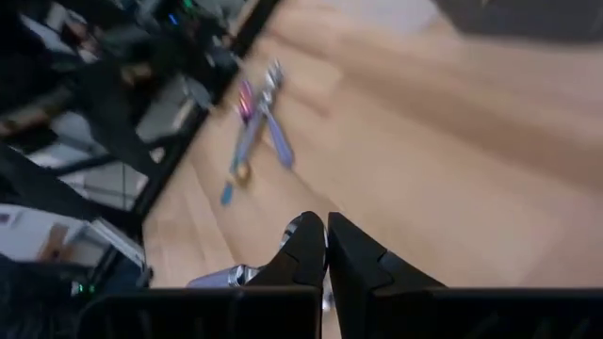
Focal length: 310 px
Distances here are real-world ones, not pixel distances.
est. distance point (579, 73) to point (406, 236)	162 millimeters
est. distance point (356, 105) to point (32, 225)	5255 millimeters
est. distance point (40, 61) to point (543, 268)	339 millimeters
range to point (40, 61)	196 millimeters
